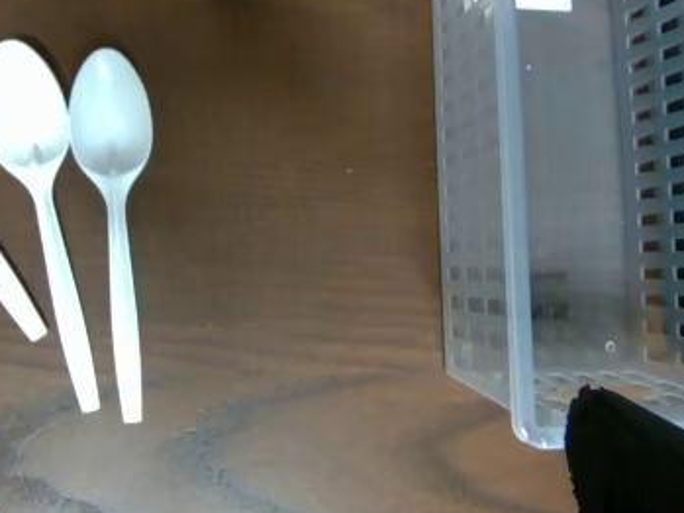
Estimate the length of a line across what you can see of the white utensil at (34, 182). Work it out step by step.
Physical span ≈ 14.4 cm
Edges: (11, 39), (62, 348)
Span in the image = √((62 − 11)² + (348 − 39)²) = 313 px
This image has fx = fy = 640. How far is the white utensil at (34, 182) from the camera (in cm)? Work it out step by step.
Distance from the camera = focal length × physical span ÷ span in the image = 640 × 14.4 ÷ 313 = 29.4 cm
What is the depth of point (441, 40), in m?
0.324
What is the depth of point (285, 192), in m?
0.312
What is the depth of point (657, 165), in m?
0.327
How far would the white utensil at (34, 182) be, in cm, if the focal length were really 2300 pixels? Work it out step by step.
Distance from the camera = focal length × physical span ÷ span in the image = 2300 × 14.4 ÷ 313 = 105.8 cm
